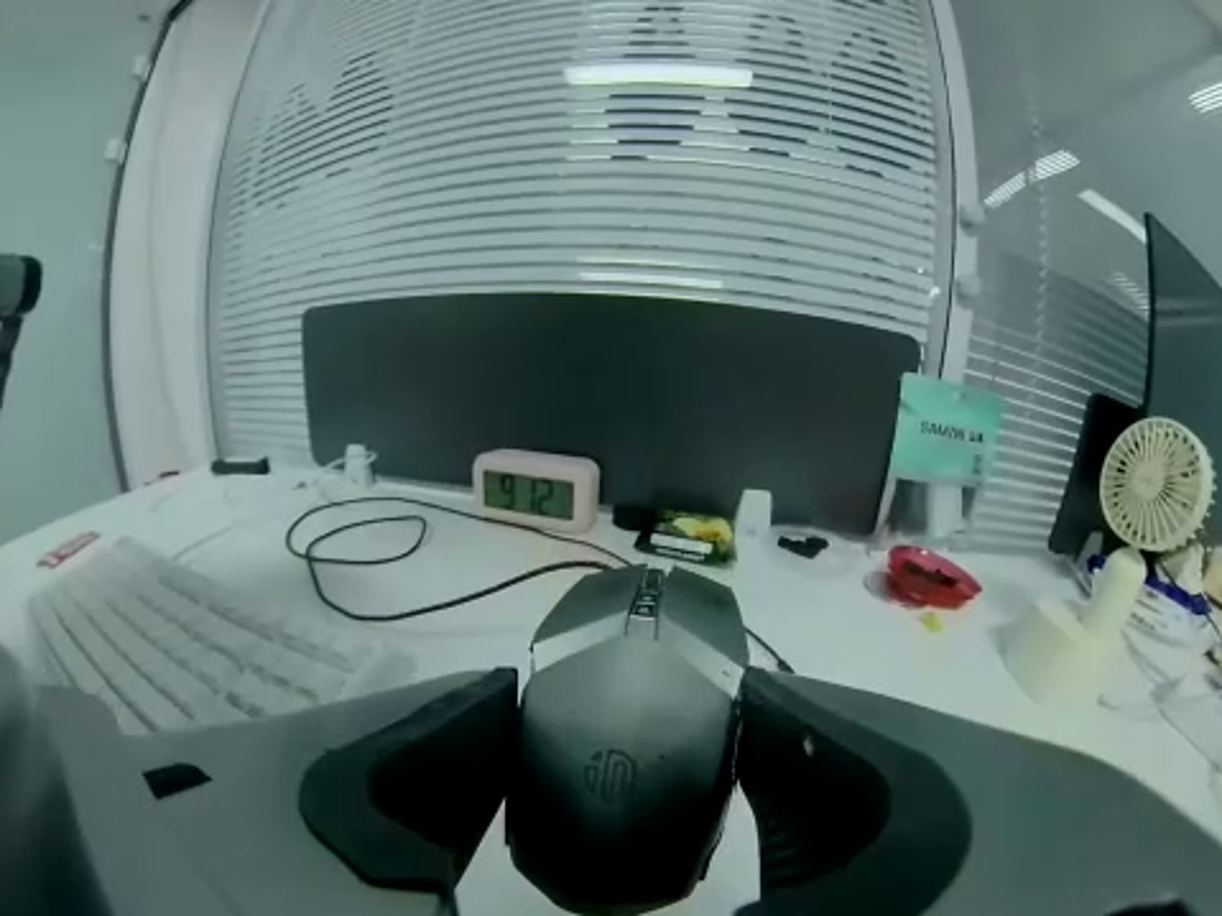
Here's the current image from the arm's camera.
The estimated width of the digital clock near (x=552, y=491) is 79 millimeters.
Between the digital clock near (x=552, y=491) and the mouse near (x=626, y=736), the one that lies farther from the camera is the digital clock.
